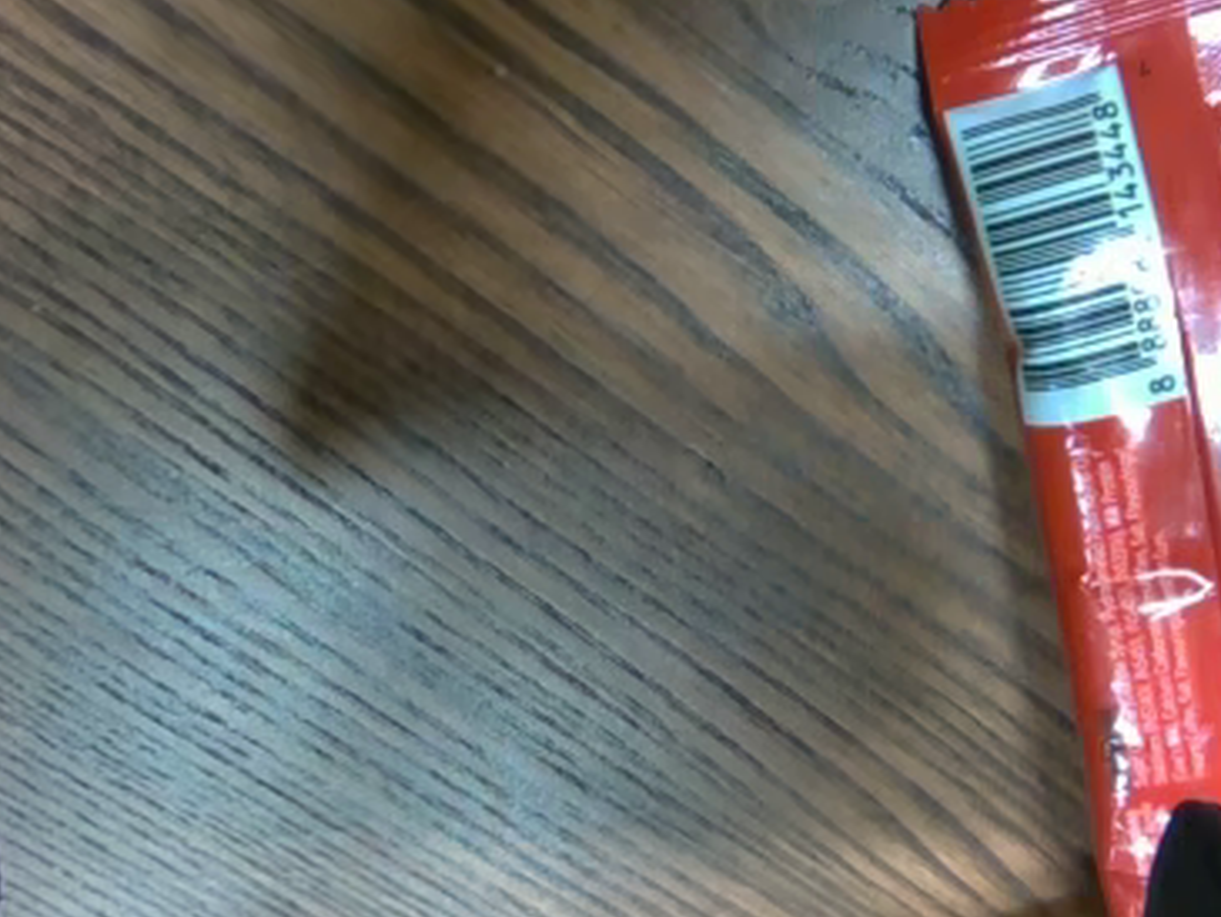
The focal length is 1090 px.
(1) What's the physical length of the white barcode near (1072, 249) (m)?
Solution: 0.032 metres
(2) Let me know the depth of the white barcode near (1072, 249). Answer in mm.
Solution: 105 millimetres
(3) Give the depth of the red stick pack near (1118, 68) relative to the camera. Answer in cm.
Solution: 10.0 centimetres
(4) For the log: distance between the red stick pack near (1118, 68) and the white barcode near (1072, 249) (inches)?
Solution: 0.7 inches
